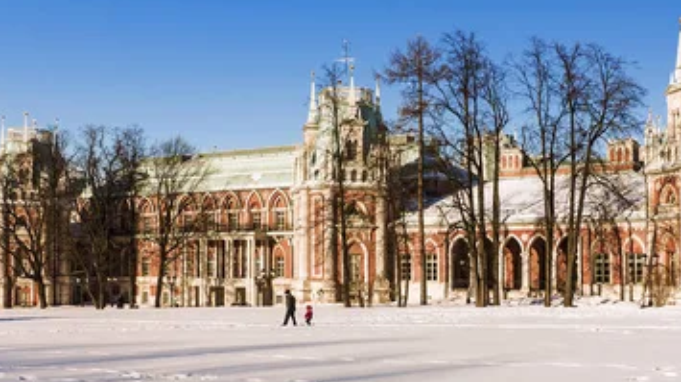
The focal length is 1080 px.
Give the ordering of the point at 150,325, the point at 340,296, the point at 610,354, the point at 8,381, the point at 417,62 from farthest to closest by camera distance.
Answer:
the point at 340,296, the point at 417,62, the point at 150,325, the point at 610,354, the point at 8,381

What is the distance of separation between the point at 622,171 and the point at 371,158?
746 inches

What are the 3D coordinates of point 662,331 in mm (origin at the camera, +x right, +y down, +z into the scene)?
(9352, 4063, 31107)

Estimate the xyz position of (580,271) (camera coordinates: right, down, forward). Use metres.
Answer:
(14.71, 4.94, 65.80)

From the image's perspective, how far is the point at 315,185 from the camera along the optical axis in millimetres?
64386

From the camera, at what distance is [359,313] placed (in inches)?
1698

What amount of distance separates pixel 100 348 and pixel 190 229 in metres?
44.7

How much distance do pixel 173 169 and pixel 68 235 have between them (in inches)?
326

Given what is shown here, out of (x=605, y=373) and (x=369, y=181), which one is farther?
(x=369, y=181)

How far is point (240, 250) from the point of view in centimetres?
7999

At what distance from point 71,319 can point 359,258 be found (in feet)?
82.0

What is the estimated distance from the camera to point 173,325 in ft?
122

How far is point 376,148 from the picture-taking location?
2395 inches

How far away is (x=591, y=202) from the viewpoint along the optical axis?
57.5 metres

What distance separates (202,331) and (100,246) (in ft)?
105

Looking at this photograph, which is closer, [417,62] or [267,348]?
[267,348]

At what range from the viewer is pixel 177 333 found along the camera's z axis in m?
31.8

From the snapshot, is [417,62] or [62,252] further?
[62,252]

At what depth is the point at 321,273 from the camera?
6427 centimetres

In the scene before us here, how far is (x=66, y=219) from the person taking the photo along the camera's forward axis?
71128 mm

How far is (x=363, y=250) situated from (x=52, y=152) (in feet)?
66.4

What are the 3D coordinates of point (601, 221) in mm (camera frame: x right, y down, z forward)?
(13473, 1586, 55294)

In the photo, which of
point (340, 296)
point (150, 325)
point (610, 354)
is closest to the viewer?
point (610, 354)
